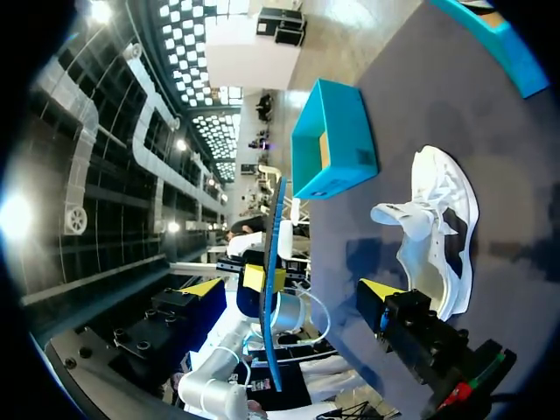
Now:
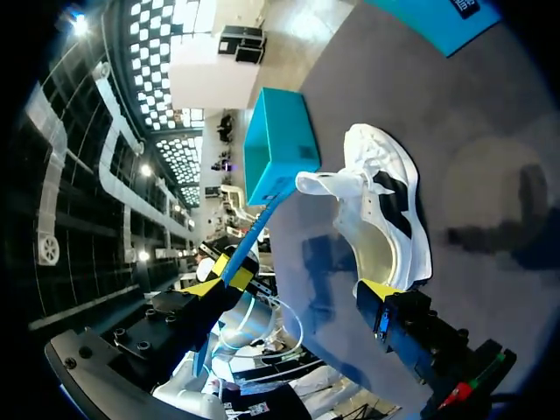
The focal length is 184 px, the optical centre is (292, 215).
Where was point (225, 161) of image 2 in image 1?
[263, 139]
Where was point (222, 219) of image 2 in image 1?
[256, 196]
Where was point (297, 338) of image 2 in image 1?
[322, 331]
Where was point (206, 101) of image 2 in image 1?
[245, 81]
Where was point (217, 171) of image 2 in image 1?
[254, 149]
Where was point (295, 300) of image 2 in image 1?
[328, 295]
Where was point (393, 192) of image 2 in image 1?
[456, 232]
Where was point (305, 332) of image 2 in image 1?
[332, 327]
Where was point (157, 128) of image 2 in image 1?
[193, 104]
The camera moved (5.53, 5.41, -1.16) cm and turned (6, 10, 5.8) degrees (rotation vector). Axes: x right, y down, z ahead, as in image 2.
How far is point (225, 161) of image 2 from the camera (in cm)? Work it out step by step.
In image 1: (263, 139)
Lens distortion: too large to triangulate
Depth by eye ≈ 658.7 cm
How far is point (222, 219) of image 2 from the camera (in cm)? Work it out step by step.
In image 1: (256, 196)
Lens distortion: small
Without the rotation = (256, 196) rotated by (-6, -10, -5.8) degrees = (221, 220)
Disparity in x = 221 - 222 = -1 px, too small to triangulate
Depth by eye ≈ 651.8 cm
